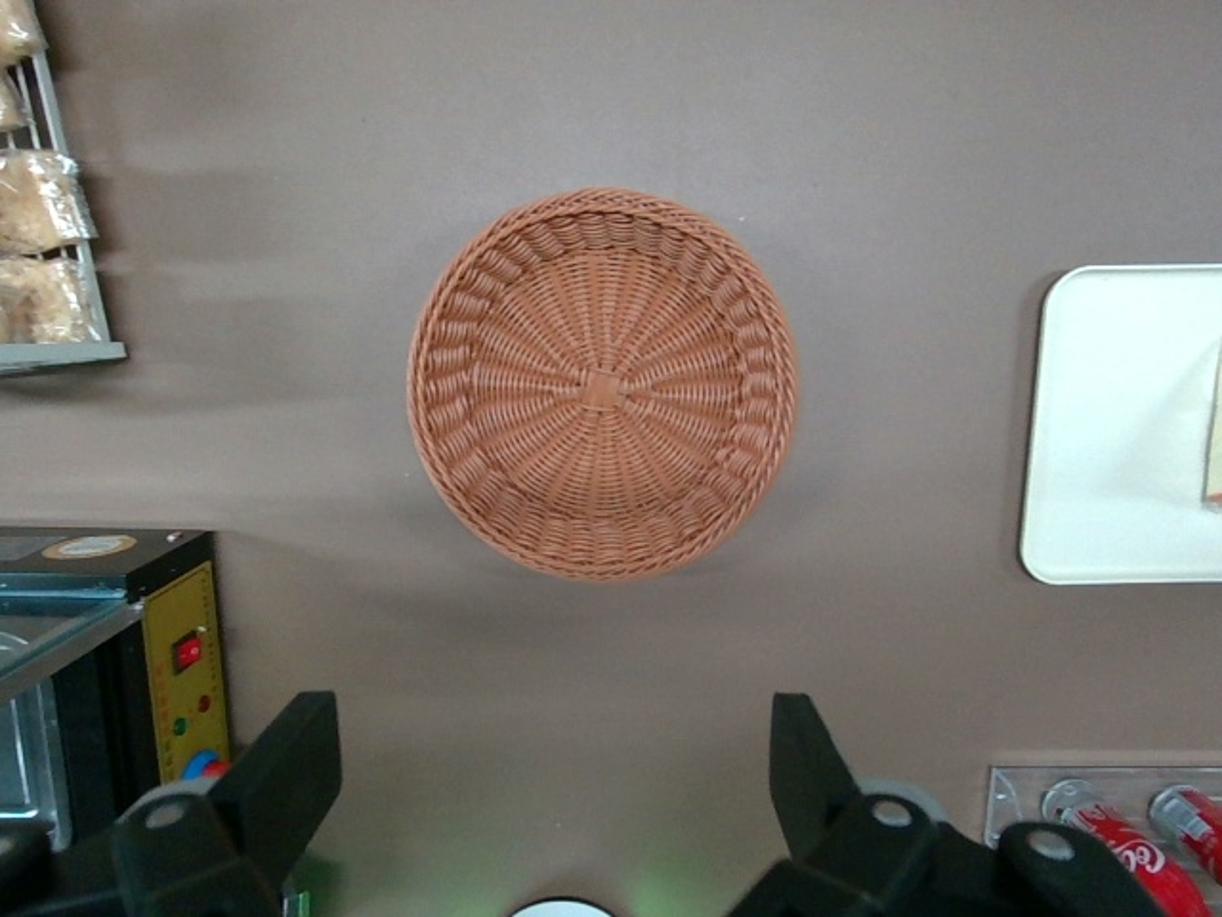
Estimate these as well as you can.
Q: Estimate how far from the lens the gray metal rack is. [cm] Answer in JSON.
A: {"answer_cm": 55.7}
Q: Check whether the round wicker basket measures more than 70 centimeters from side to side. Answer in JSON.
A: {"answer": false}
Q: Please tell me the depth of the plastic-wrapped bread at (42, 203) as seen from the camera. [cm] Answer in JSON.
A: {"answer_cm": 54.9}
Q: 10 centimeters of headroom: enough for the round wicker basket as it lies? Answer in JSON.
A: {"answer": true}
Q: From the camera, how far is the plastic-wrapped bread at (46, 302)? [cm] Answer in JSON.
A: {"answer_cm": 56.2}
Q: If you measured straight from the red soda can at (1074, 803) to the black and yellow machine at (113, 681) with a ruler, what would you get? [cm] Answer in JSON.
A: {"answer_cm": 79.6}
